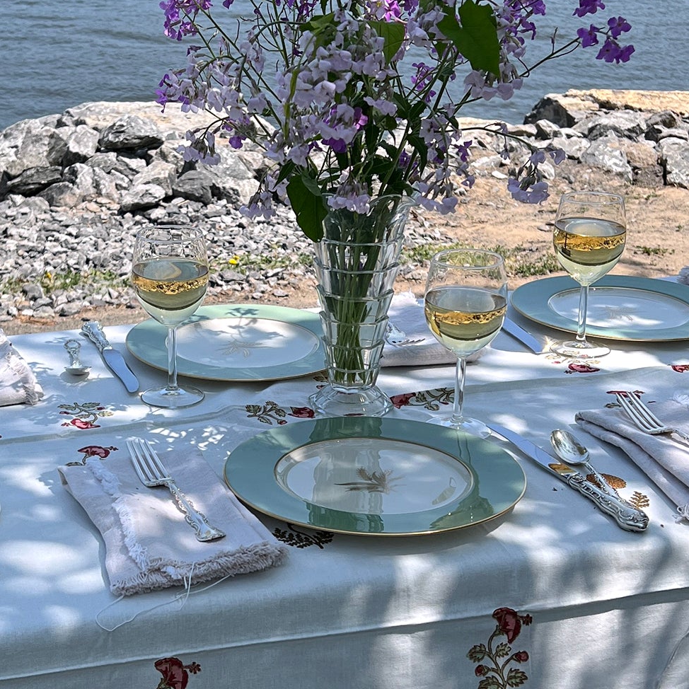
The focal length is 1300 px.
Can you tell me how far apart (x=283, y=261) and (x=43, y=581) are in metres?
5.20

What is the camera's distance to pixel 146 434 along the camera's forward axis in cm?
203

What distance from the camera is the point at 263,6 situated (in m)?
2.00

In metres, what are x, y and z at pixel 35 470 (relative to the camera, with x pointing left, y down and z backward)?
(0.46, 0.19, -1.89)

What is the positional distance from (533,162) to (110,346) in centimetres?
85

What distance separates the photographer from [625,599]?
173 cm

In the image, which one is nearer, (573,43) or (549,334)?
(573,43)

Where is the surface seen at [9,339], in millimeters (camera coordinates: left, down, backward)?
(632, -11, -2421)

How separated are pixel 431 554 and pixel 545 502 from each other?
0.24 meters

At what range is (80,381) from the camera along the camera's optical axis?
2262 mm

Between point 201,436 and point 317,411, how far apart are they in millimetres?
220

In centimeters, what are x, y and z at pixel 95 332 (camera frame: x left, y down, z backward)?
(47, -2, -245)

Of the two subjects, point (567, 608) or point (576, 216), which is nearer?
point (567, 608)

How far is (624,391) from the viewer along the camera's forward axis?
219cm

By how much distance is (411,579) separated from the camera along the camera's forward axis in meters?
1.62

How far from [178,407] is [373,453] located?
0.42 m

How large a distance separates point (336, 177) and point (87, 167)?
6191mm

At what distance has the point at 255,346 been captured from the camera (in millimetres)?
2406

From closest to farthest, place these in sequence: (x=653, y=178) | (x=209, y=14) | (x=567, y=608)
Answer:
1. (x=567, y=608)
2. (x=209, y=14)
3. (x=653, y=178)

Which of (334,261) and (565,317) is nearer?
(334,261)

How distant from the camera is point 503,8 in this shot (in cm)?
191

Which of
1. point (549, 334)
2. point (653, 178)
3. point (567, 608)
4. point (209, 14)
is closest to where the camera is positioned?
point (567, 608)

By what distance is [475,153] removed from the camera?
9187mm
